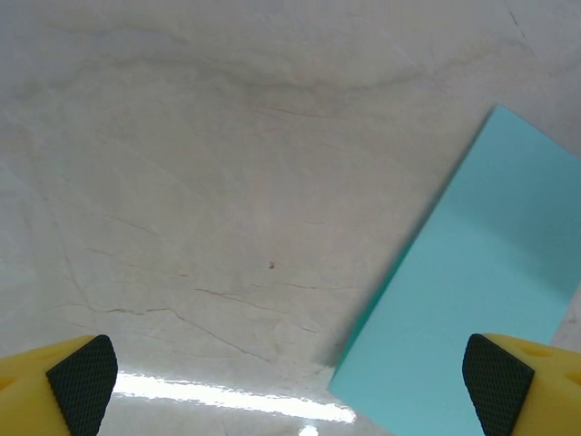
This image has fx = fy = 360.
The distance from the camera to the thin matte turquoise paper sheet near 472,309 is 218mm.
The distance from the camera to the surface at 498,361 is 79mm.
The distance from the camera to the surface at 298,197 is 186mm.
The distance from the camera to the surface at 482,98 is 212mm.
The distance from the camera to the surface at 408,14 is 196mm.
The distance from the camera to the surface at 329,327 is 195mm.
